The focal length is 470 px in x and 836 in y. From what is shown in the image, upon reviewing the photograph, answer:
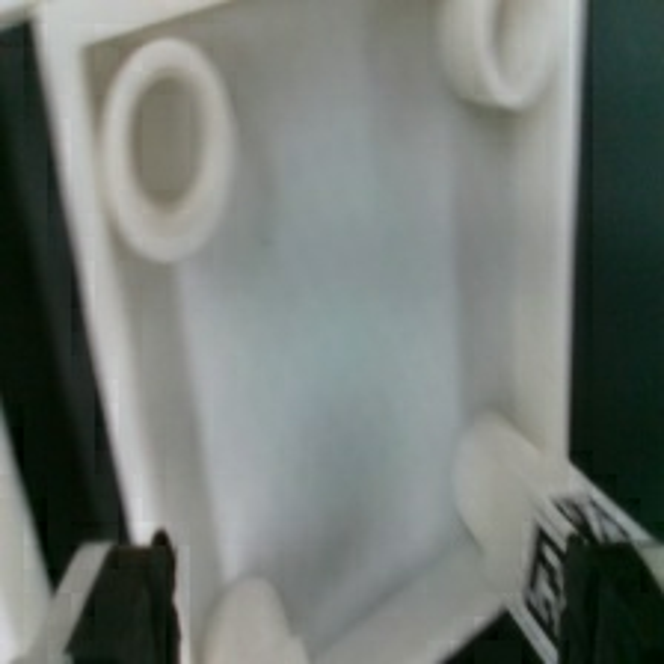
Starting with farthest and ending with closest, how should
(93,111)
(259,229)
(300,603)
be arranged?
(300,603) > (259,229) > (93,111)

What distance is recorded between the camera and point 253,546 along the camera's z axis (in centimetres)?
18.8

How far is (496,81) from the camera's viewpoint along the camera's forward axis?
17.0 centimetres

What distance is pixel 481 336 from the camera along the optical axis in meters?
0.212

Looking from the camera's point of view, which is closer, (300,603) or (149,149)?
(149,149)

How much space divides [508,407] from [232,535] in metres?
0.132

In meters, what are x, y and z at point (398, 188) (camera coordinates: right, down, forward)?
(0.024, -0.031, 0.184)

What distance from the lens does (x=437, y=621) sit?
22.7cm

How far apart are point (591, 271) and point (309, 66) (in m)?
0.154

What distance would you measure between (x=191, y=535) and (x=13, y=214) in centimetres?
8.4

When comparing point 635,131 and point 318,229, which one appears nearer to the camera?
point 318,229

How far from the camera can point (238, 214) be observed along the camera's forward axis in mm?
164

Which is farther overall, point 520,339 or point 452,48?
point 520,339

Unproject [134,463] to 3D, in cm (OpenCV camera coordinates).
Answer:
(-7.1, 2.7, 16.5)

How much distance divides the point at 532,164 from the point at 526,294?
34 mm

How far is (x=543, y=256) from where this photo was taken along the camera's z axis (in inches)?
8.33

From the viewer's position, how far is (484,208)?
20.1 cm

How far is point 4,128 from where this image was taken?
0.443ft

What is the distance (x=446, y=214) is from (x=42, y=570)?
165 millimetres

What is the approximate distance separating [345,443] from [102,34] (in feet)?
0.392

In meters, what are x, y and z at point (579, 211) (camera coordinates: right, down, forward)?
(0.115, -0.030, 0.222)

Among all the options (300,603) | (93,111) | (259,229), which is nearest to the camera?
(93,111)

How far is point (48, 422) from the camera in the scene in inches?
6.02
